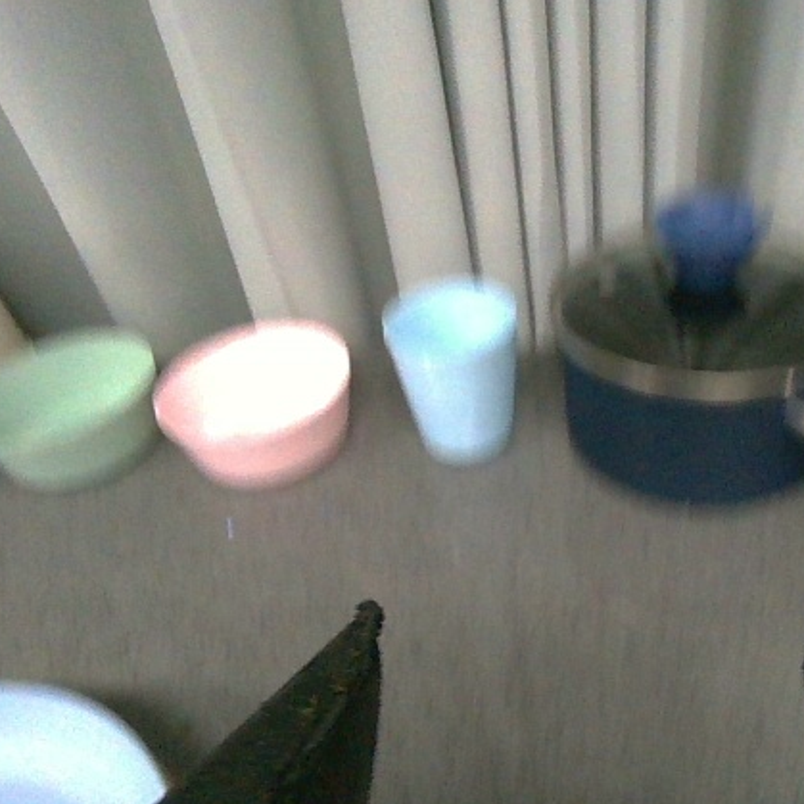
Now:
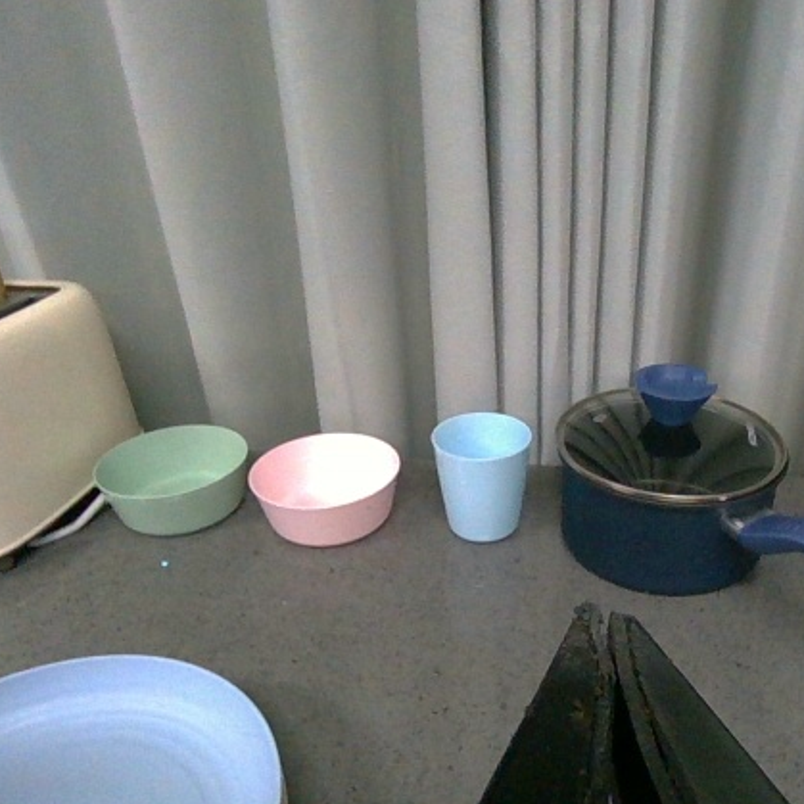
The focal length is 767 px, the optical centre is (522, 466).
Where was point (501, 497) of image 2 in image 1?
[486, 400]
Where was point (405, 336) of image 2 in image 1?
[343, 194]
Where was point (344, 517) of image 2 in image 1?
[285, 443]
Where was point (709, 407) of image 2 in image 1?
[753, 253]
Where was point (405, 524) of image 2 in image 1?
[368, 442]
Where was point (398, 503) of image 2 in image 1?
[355, 415]
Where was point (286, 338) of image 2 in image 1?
[191, 212]
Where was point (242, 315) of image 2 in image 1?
[124, 186]
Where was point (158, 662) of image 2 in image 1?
[20, 694]
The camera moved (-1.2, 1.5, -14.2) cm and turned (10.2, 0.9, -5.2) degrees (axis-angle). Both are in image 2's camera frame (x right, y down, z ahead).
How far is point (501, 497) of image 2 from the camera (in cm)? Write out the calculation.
In image 1: (486, 400)
Lens distortion: small
Corrected for the turn = (486, 400) rotated by (-10.2, -0.9, 5.2) degrees = (474, 533)
Parallax in y = 533 − 497 = 36 px
Pixels from centre = 533 − 466 = 67 px
Depth = (focal length × move down − pixels from centre × move ahead) / parallax = (767 × 1.5 − 67 × (-14.2)) / 36 = (1150.5 − (-951.4)) / 36 = 2101.9 / 36 = 58.4 cm
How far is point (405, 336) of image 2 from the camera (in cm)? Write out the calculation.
In image 1: (343, 194)
Lens distortion: small
Corrected for the turn = (343, 194) rotated by (-10.2, -0.9, 5.2) degrees = (357, 325)
Parallax in x = 357 − 405 = -48 px
Pixels from centre = 357 − 522 = -165 px
Depth = (focal length × move right − pixels from centre × move ahead) / parallax = (767 × (-1.2) − (-165) × (-14.2)) / (-48) = (-920.4 − 2343) / (-48) = -3263.4 / (-48) = 68.0 cm
